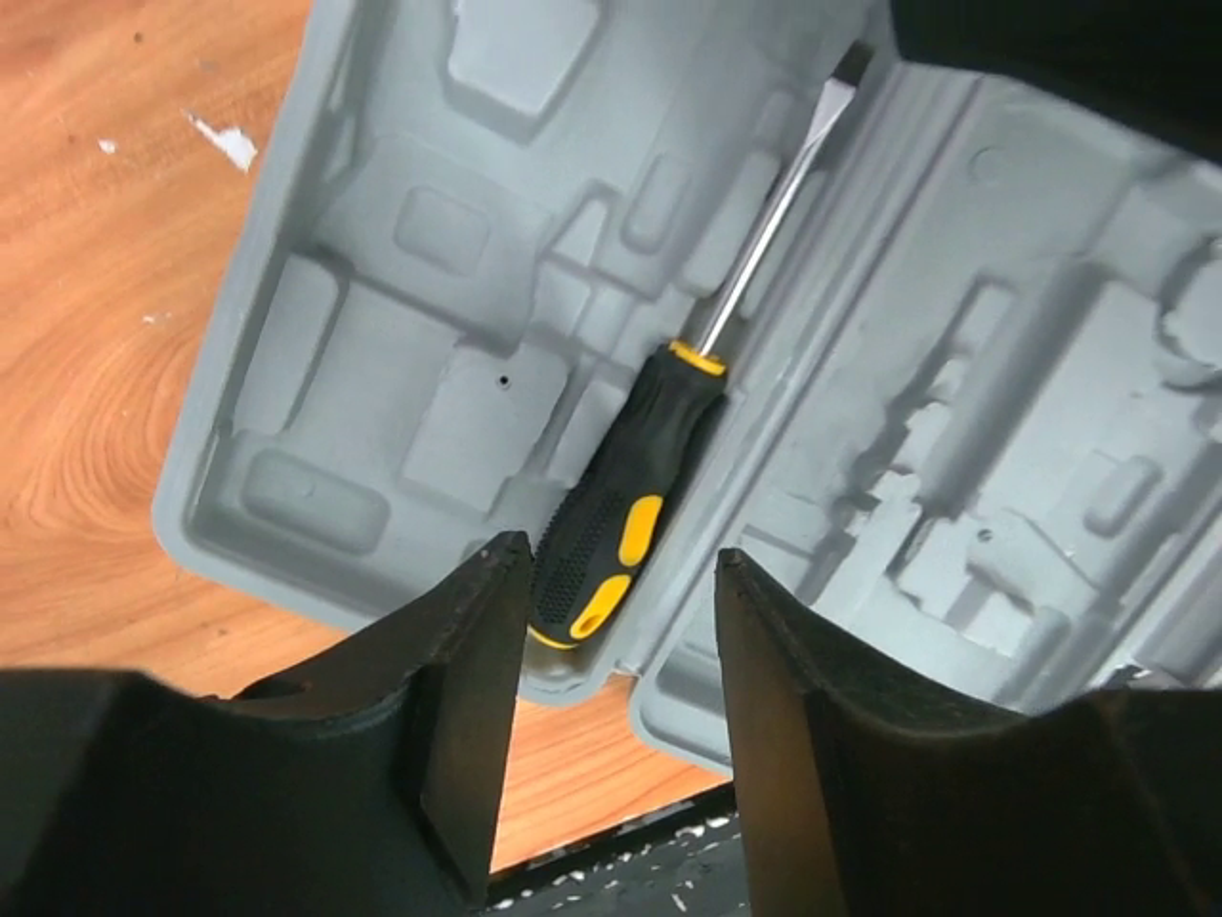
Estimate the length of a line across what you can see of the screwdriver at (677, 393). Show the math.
Real size ~ 15.5 cm
Endpoints: (543, 643), (864, 46)
Size in pixels = sqrt((864 - 543)**2 + (643 - 46)**2) = 678 px
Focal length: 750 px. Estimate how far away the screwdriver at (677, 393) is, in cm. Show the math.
Distance from the camera = focal length * real size / size in pixels = 750 * 15.5 / 678 = 17.1 cm
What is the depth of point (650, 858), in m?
0.251
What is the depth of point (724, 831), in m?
0.249
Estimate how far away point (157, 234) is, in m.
0.179
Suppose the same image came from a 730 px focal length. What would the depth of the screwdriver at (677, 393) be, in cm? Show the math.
Distance from the camera = focal length * real size / size in pixels = 730 * 15.5 / 678 = 16.7 cm
